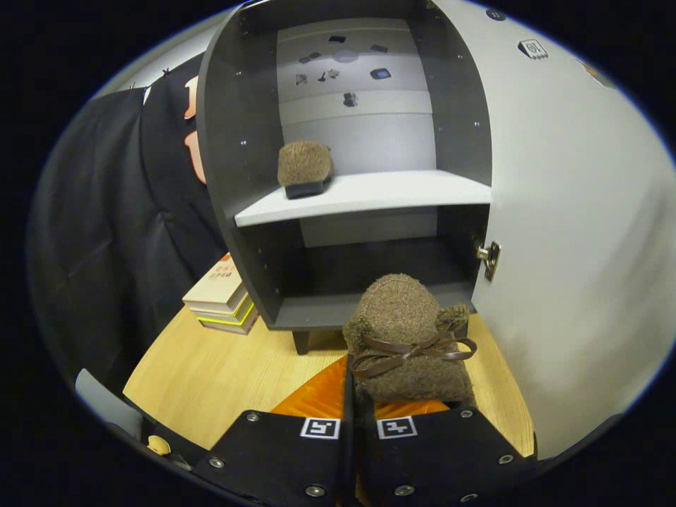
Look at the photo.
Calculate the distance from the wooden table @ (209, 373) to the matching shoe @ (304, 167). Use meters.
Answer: about 0.480 m
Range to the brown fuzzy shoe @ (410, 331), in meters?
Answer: about 0.115 m
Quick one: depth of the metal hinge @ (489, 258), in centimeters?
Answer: about 24.4 cm
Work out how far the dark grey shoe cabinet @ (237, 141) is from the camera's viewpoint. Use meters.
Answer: about 0.265 m
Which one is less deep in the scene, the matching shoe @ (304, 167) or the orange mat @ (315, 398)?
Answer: the orange mat
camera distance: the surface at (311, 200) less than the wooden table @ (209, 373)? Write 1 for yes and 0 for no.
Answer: 1
